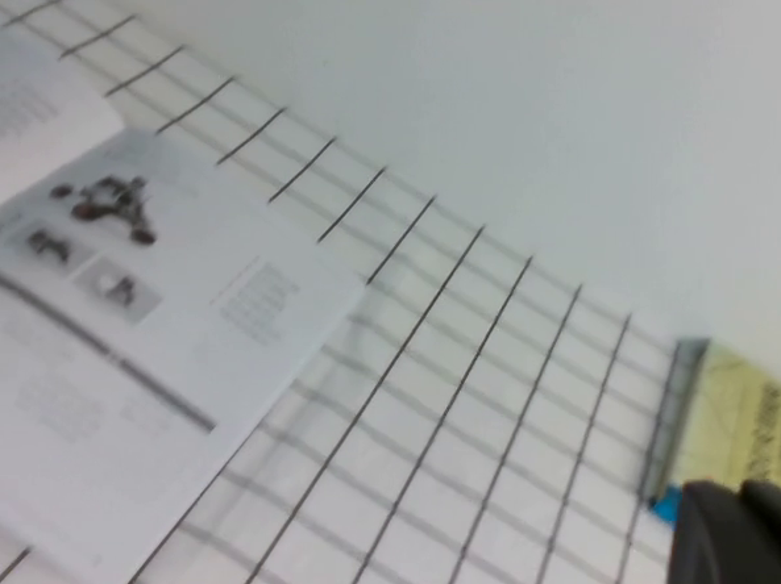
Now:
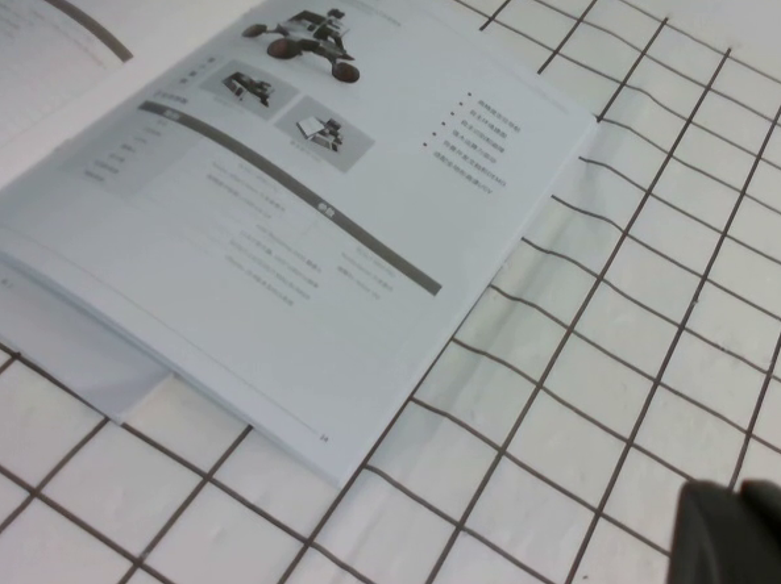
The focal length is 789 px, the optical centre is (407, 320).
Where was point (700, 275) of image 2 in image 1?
[436, 421]
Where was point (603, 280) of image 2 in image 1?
[357, 424]
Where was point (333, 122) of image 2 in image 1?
[127, 281]
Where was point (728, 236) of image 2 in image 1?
[463, 388]
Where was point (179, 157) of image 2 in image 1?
out of view
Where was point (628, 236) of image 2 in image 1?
[381, 386]
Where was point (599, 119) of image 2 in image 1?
[368, 282]
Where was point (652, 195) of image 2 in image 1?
[405, 351]
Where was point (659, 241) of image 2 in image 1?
[407, 389]
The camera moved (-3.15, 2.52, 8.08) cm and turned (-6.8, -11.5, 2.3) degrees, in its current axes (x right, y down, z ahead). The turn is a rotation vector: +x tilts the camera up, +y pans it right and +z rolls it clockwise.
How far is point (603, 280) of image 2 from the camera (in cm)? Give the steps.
In image 1: (357, 424)
Lens distortion: small
Corrected for the turn = (357, 424) rotated by (6.8, 11.5, -2.3) degrees = (518, 329)
Disparity in x = 518 - 603 = -85 px
Pixels from centre = 518 - 407 = 111 px
Depth = (focal length × move right - pixels from centre × move ahead) / disparity = (789 × (-3.15) - 111 × 8.08) / (-85) = (-2485.35 - 896.88) / (-85) = -3382.23 / (-85) = 39.8 cm
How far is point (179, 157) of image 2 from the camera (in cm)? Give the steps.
In image 1: out of view, so can't triangulate
Depth ≈ 37.6 cm
